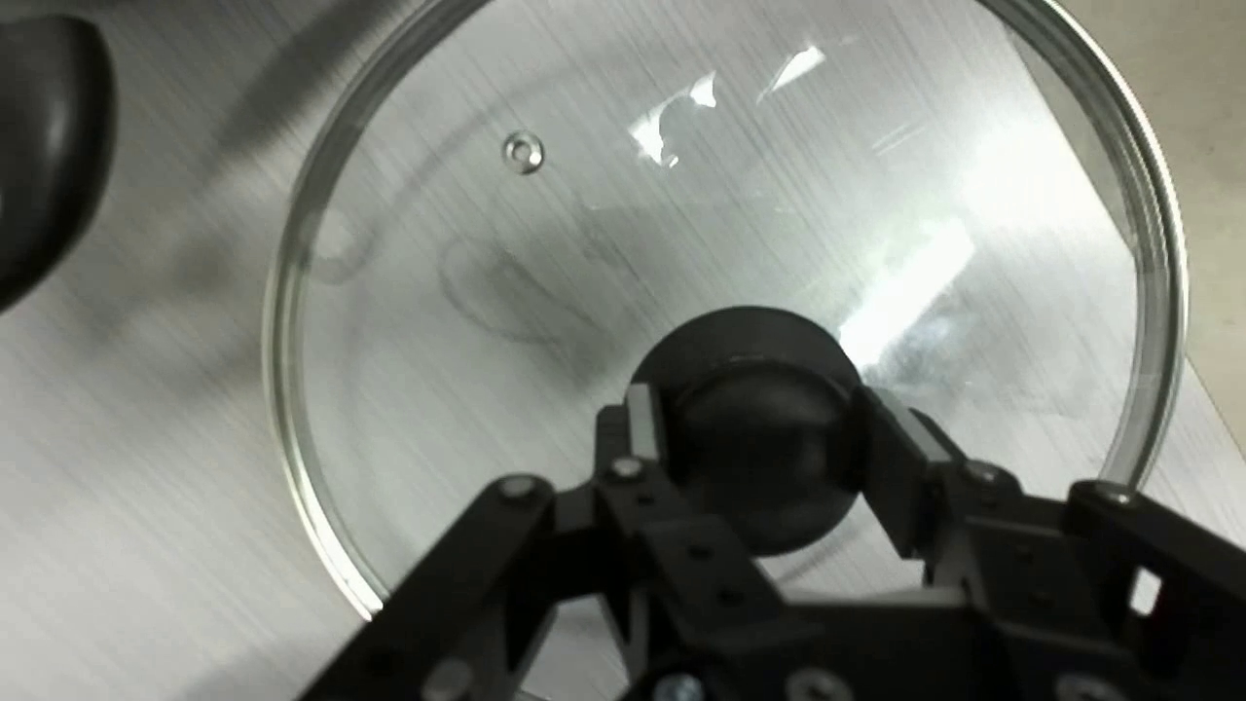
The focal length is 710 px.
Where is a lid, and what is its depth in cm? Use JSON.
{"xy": [599, 168], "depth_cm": 24.0}
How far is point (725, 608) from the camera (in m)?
0.09
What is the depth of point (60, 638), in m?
0.29
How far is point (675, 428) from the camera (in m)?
0.15
